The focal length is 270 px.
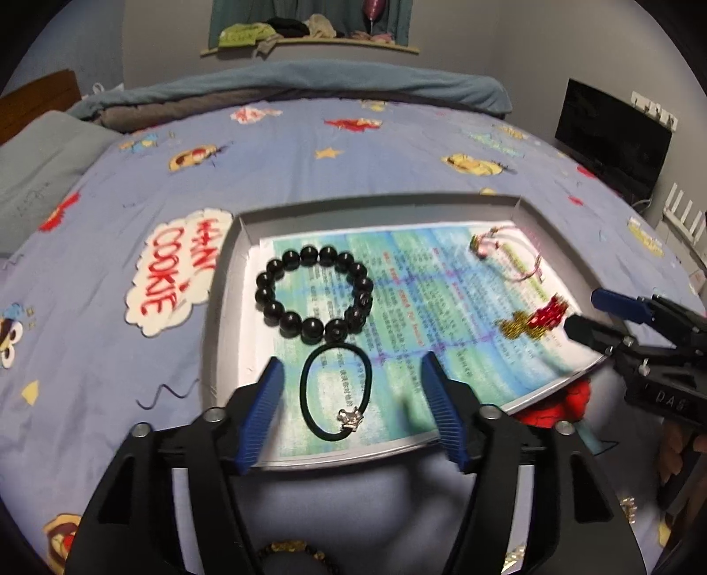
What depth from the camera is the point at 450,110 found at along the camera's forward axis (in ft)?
2.602

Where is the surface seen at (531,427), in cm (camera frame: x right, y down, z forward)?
(5.9, 4.5, 6.8)

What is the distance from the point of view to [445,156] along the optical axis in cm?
41.6

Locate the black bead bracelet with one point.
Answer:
(315, 292)

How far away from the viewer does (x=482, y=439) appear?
6.6cm

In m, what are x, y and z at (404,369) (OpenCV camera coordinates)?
(0.030, 0.046, 0.159)

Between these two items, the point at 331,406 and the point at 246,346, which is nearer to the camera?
the point at 331,406

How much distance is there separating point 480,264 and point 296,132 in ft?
1.448

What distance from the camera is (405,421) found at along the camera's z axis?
0.136 m

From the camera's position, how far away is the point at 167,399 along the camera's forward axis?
0.129m

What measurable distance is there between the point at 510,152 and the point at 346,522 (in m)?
0.699

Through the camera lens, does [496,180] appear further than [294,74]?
No

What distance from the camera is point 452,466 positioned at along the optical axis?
11.7cm

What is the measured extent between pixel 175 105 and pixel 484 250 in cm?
99.1

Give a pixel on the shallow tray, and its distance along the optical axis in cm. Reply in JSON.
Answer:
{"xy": [229, 282], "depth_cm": 17.6}

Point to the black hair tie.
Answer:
(336, 389)

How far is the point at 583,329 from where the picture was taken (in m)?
0.122

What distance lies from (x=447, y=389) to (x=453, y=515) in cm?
8.3

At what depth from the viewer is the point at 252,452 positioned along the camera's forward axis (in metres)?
0.070

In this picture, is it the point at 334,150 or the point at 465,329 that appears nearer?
the point at 465,329
